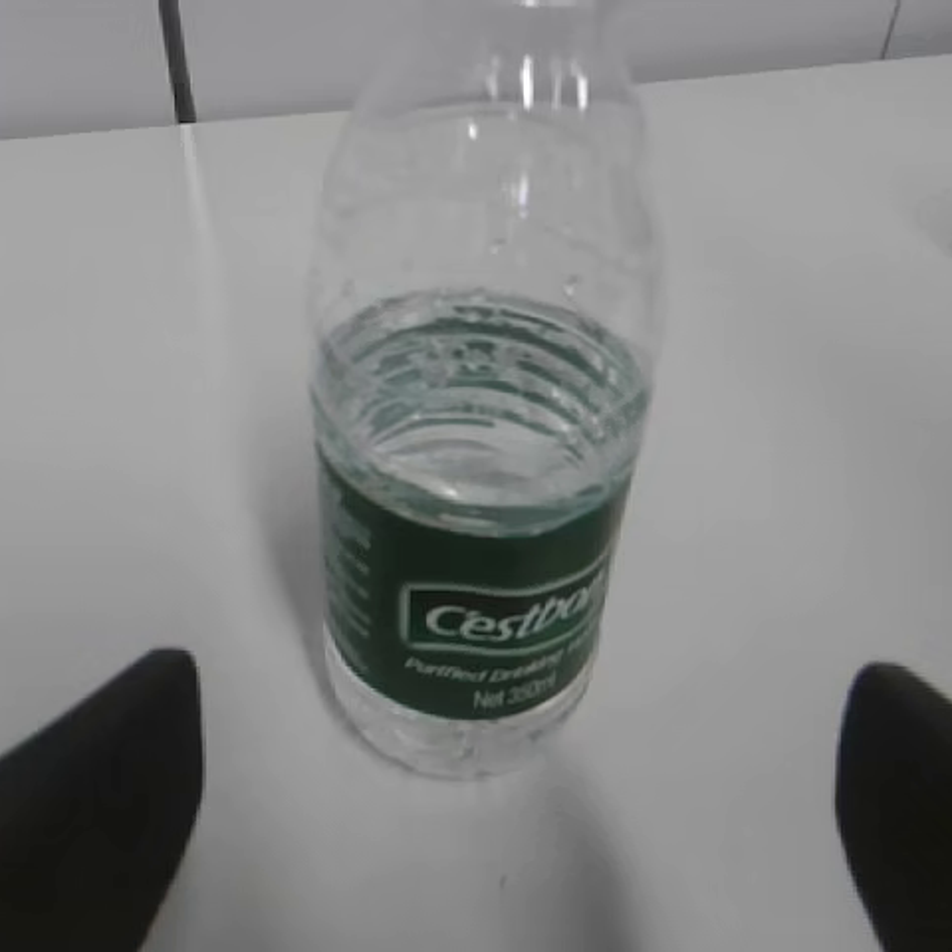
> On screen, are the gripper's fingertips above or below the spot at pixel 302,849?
In the image, the gripper's fingertips are above the spot at pixel 302,849.
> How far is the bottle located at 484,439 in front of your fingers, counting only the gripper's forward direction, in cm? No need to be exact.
4 cm more.
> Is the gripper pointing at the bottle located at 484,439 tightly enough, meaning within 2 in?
Yep.
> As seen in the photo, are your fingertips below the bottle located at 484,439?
Yep.
